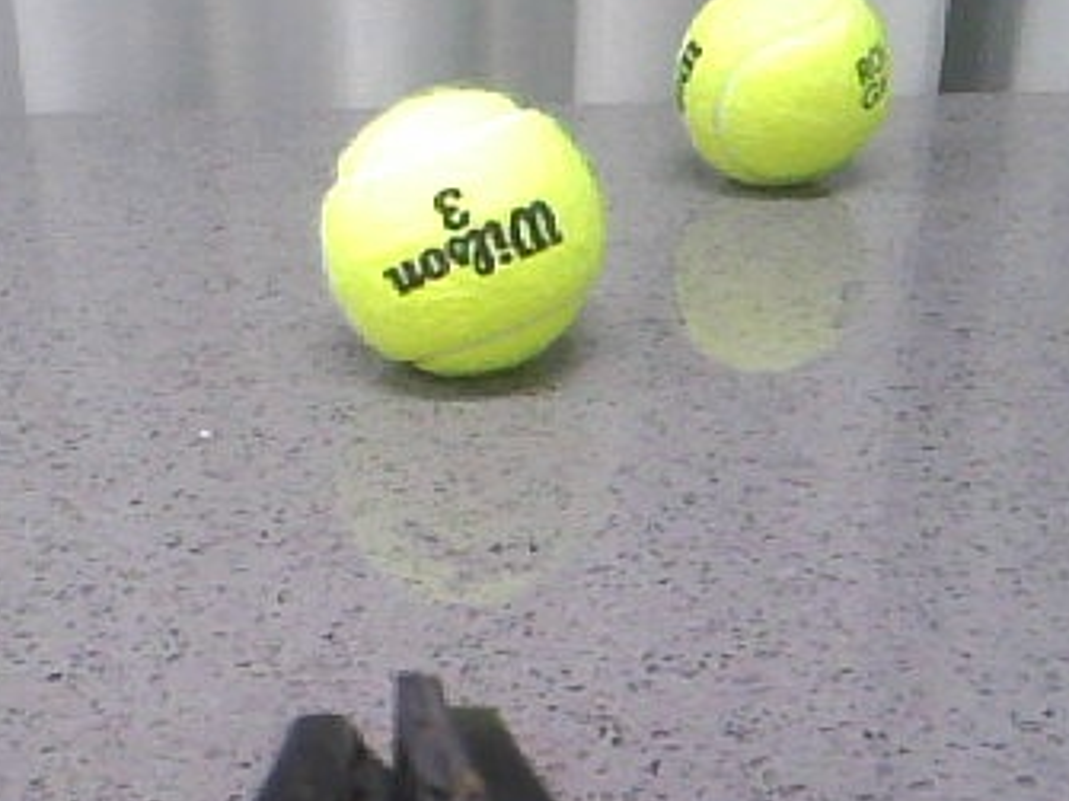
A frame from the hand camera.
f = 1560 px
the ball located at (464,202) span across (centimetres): 6.7
